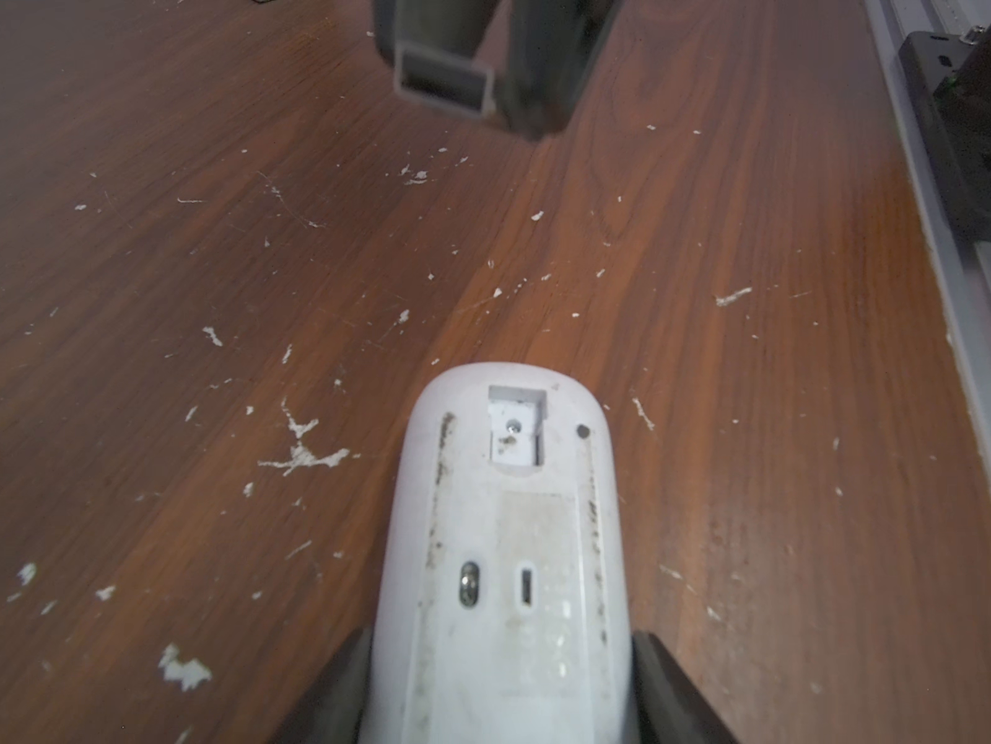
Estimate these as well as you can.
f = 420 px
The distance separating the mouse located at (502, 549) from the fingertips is 0.02 m.
